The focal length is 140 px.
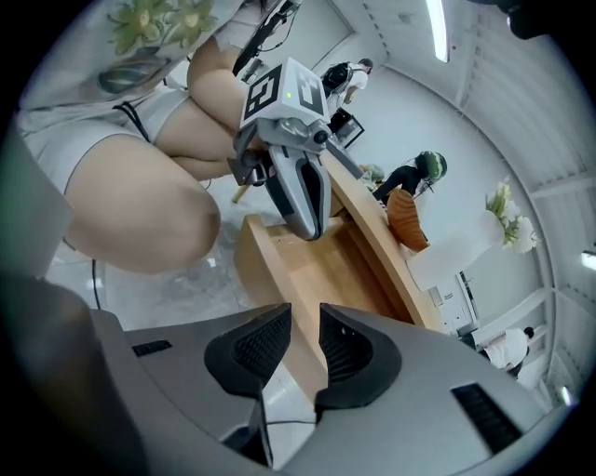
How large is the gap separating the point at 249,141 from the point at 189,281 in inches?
18.52

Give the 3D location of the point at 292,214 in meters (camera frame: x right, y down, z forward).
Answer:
(-0.010, -0.021, 0.133)

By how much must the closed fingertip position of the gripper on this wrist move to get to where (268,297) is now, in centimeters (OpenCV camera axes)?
(-2.6, 0.5, 2.0)

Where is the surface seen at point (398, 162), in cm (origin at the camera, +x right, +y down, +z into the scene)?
(170.0, -133.7, 208.1)

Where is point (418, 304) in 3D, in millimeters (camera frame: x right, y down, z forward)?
(207, 123, 197)

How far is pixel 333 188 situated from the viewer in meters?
0.268

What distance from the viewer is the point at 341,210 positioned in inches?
11.56

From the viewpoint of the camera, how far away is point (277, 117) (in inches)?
4.50

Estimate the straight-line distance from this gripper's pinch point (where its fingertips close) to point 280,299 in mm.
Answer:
20

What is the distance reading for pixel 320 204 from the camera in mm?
164

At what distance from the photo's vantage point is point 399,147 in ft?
6.605

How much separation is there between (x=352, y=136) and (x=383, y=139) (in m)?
0.597

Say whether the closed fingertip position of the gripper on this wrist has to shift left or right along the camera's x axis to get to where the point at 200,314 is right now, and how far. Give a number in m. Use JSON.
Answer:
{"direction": "left", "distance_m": 0.311}

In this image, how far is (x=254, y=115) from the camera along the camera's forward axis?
107 mm

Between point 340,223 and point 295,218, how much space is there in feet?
0.537

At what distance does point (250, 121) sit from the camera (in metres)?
0.110

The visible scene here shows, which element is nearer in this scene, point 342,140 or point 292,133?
point 292,133

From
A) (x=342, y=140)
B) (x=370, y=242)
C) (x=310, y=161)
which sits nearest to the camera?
(x=310, y=161)

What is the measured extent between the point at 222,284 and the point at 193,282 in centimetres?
9.7

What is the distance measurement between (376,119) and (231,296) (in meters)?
3.498

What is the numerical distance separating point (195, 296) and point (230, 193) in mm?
510

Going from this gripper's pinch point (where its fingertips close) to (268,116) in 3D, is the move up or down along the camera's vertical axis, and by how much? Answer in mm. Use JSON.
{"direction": "up", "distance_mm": 168}

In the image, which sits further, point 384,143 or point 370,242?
point 384,143

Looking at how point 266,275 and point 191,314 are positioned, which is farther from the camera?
point 191,314

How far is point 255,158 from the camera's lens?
0.492ft

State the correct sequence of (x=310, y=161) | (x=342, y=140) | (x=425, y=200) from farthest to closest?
1. (x=342, y=140)
2. (x=425, y=200)
3. (x=310, y=161)

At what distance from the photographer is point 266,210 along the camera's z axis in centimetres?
75.8
